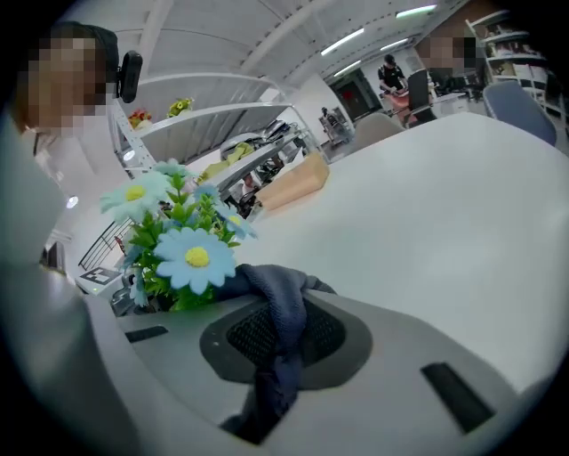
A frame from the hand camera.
Input: What's the range from the camera to the cloth at (277, 298)? Answer in a sentence.
Output: The distance from the camera to the cloth at (277, 298) is 83 mm.
Input: Tell me the distance from the camera to pixel (379, 253). Tell me briefly.
Output: The camera depth at pixel (379, 253) is 119 mm.
Input: Looking at this photo, what's the depth of pixel (245, 280)? Tell me briefly.
Output: Measured from the camera, pixel (245, 280) is 93 mm away.
Input: distance camera pixel (196, 149)
Tell me briefly.
Output: Judging by eye, pixel (196, 149) is 979 mm from the camera.
Input: pixel (233, 152) vs pixel (273, 114), which is further away
Answer in a sentence.
Output: Of the two, pixel (233, 152) and pixel (273, 114), the farther is pixel (273, 114).
